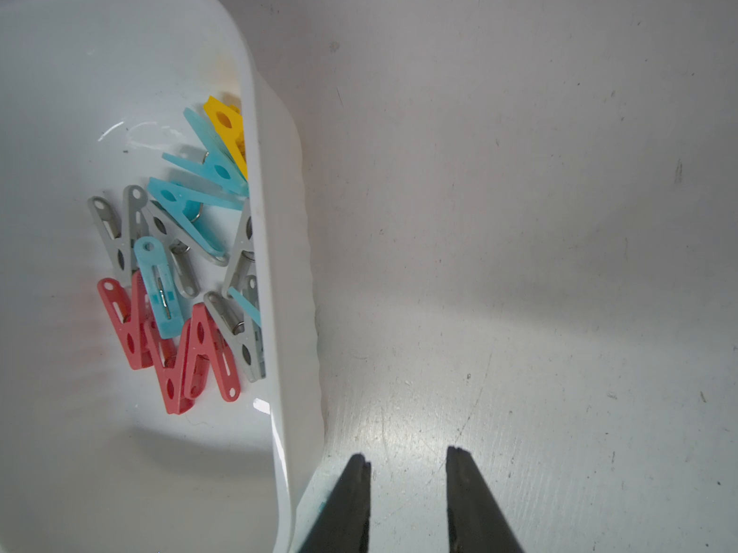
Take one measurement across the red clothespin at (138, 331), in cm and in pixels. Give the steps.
Real size ≈ 5.0 cm
Opposite edges: (119, 282), (152, 365)
Size in the image = √((152 − 119)² + (365 − 282)²) = 89 px
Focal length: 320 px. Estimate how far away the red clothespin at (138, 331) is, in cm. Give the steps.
Depth = focal length × real size ÷ size in the image = 320 × 5.0 ÷ 89 = 18.0 cm
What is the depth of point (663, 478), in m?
0.161
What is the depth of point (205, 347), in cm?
17.6
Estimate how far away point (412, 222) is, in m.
0.170
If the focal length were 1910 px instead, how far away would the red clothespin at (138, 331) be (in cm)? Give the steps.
Depth = focal length × real size ÷ size in the image = 1910 × 5.0 ÷ 89 = 107.3 cm
